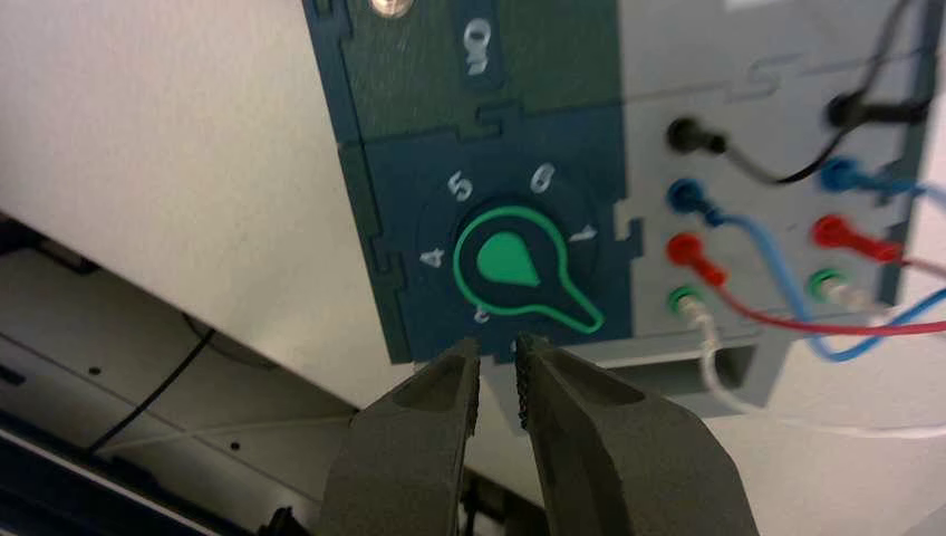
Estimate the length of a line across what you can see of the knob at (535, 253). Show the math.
Physical size ≈ 4.0 cm
Opposite edges: (523, 314), (543, 214)
Size in the image = √((543 - 523)² + (314 - 214)²) = 102 px
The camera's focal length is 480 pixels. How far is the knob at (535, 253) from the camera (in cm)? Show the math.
Distance from the camera = focal length · physical size / size in the image = 480 · 4.0 / 102 = 18.8 cm
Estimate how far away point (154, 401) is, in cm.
44.4
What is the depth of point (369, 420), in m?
0.081
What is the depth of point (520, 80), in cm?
17.4
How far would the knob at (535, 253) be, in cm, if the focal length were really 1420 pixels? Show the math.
Distance from the camera = focal length · physical size / size in the image = 1420 · 4.0 / 102 = 55.7 cm
